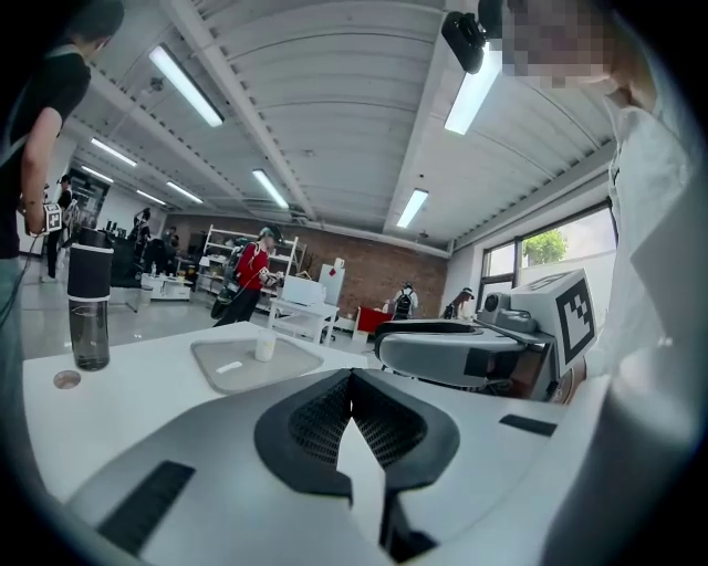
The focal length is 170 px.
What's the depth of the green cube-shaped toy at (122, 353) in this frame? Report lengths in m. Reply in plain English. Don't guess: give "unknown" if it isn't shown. unknown
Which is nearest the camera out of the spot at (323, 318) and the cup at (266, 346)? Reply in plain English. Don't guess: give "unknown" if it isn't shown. The cup at (266, 346) sits closer.
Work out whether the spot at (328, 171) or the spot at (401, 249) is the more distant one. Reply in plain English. That would be the spot at (401, 249).
